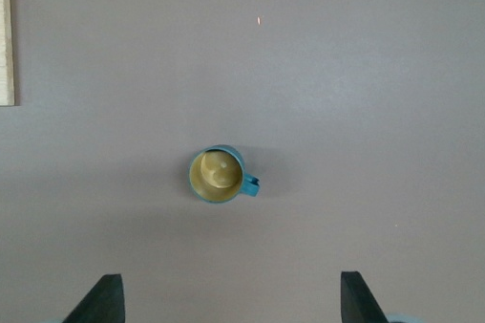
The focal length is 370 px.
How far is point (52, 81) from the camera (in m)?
0.62
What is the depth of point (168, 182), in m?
0.64
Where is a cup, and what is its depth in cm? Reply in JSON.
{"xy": [219, 175], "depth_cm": 61.6}
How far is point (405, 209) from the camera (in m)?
0.63
